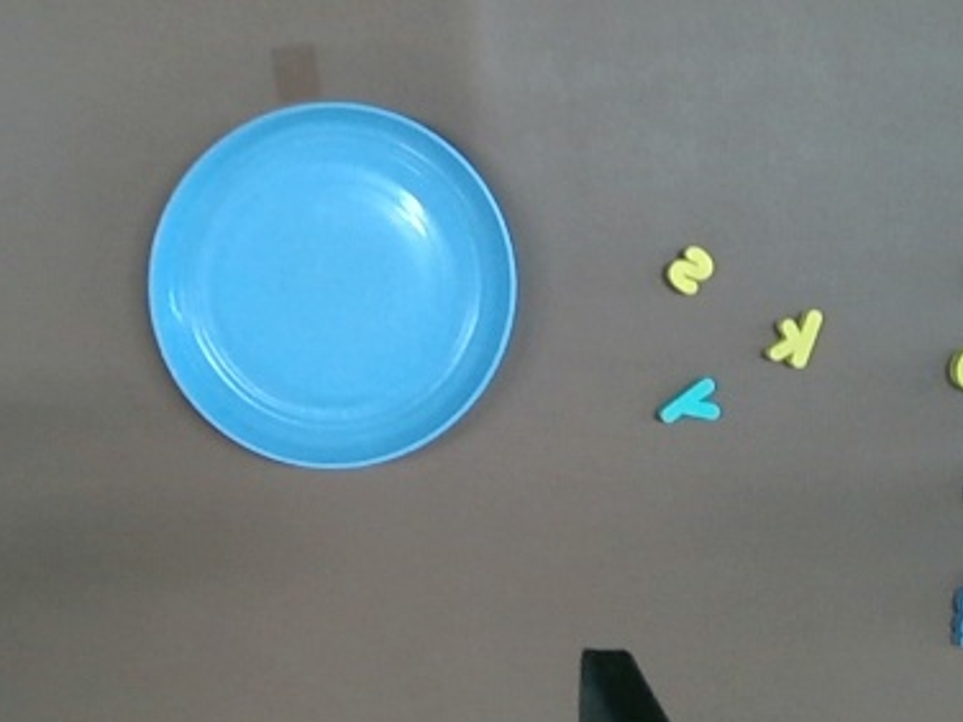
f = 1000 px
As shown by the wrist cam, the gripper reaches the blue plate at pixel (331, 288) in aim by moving up.
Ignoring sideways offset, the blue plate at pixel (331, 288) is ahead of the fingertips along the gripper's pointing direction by 39.2 cm.
